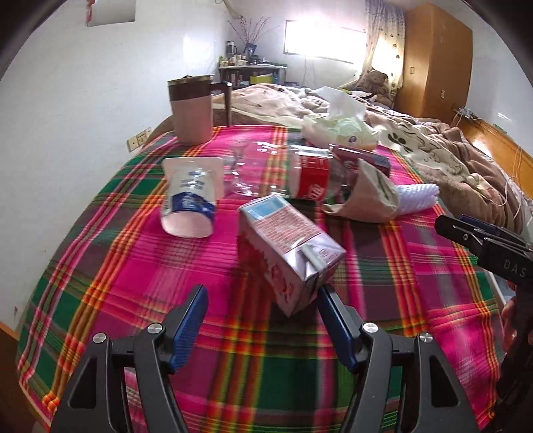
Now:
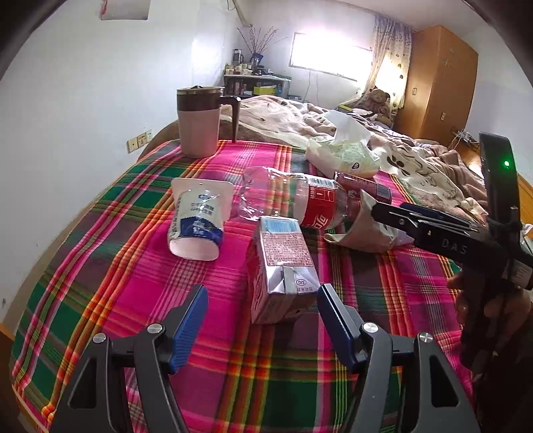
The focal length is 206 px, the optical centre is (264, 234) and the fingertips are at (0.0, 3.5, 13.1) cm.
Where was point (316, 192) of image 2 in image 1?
[309, 160]
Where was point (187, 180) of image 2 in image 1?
[178, 159]
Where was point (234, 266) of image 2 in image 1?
[228, 240]
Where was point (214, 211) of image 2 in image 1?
[205, 186]
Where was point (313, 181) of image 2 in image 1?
[305, 150]
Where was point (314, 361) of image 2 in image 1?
[313, 335]
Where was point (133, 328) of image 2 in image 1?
[130, 308]
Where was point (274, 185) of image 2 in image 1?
[270, 162]
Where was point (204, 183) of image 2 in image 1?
[195, 160]
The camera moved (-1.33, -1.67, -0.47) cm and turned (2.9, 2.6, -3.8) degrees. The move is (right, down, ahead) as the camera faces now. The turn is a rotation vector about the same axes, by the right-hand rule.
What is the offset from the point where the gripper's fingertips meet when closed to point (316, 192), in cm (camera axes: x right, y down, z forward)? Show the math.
In image 1: (309, 160)
Lens distortion: too large to triangulate
Depth ≈ 20.0 cm
Right of the camera ≈ 5.3 cm
Down from the camera ≈ -4.3 cm
Offset = (right, down, depth) − fingertips = (5.3, -4.3, 20.0) − (0.0, 3.5, 13.1) = (5.3, -7.8, 6.9) cm
Between the fingers? no
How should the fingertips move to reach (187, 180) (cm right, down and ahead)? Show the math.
In image 1: (178, 159)
Lens distortion: too large to triangulate
Depth ≈ 18.1 cm
Right of the camera ≈ -7.4 cm
Down from the camera ≈ -5.1 cm
Offset = (right, down, depth) − fingertips = (-7.4, -5.1, 18.1) − (0.0, 3.5, 13.1) = (-7.4, -8.6, 5.0) cm
Between the fingers? no
